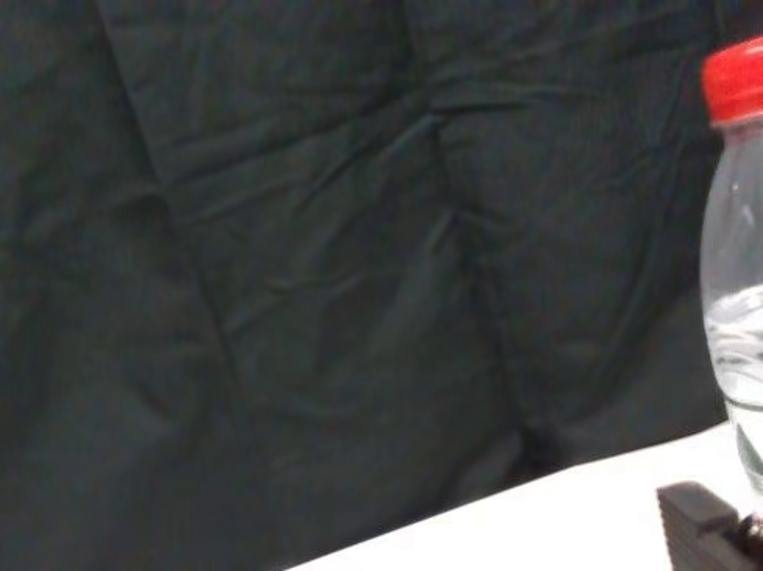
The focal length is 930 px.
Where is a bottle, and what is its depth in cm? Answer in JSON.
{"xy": [734, 70], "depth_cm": 26.6}
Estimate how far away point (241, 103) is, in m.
0.55
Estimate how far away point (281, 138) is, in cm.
55.5
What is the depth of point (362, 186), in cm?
57.6
